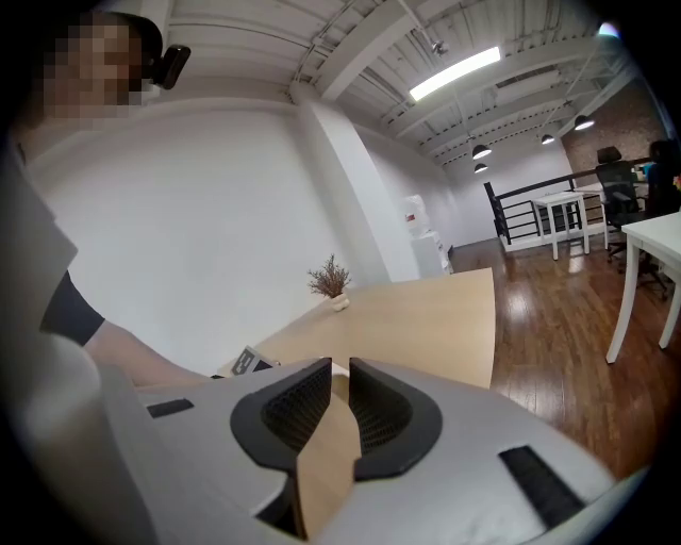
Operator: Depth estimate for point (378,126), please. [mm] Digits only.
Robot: 2116
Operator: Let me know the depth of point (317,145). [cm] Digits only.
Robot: 120.2
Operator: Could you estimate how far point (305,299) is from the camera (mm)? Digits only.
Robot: 1111
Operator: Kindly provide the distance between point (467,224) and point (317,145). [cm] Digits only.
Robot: 573.3
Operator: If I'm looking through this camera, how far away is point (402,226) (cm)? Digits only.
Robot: 178.6
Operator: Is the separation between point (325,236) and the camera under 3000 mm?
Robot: yep
